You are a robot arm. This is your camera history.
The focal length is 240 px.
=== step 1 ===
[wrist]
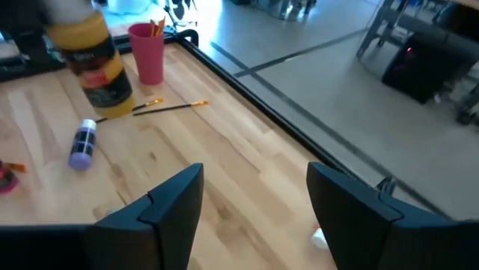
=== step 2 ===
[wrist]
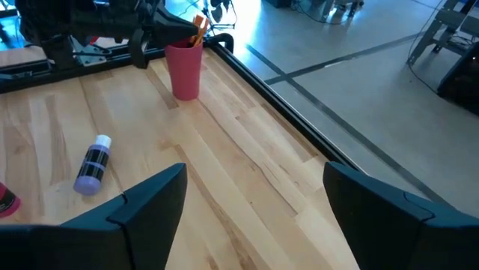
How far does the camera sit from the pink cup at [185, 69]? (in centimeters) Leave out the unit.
47.7
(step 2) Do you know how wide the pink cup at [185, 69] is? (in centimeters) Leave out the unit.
6.2
